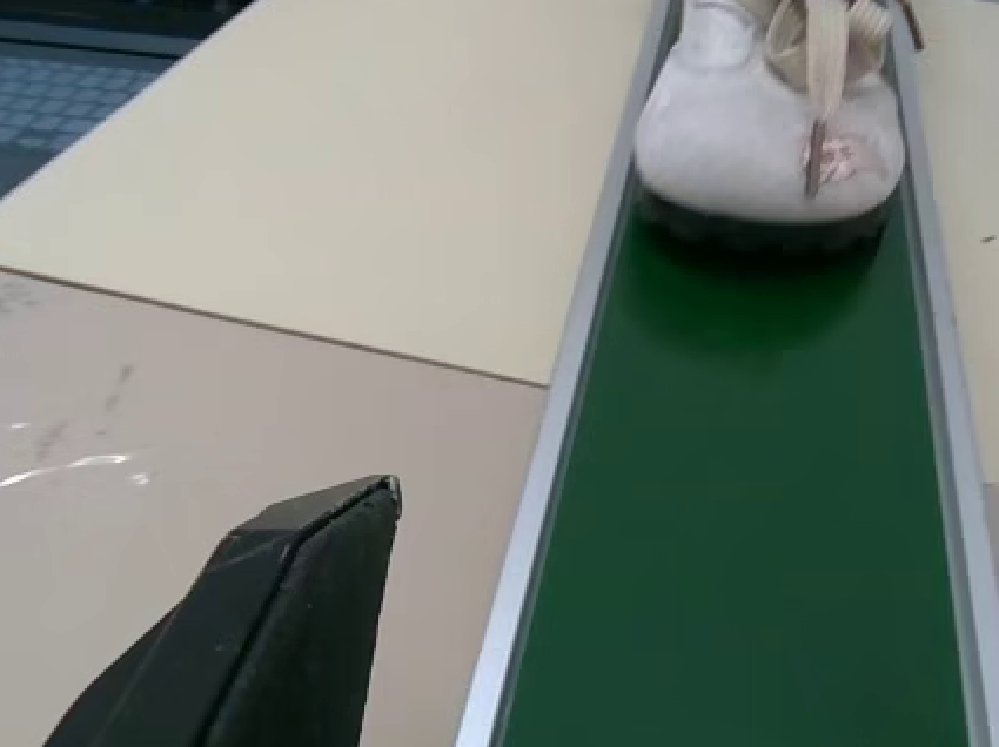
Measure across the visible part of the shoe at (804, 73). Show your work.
Physical span: about 5.9 cm
Edges: (662, 72), (883, 75)
Span in pixels = sqrt((883 - 662)^2 + (75 - 72)^2) = 221 px
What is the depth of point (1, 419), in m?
0.276
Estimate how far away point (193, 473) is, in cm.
26.9
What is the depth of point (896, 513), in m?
0.185
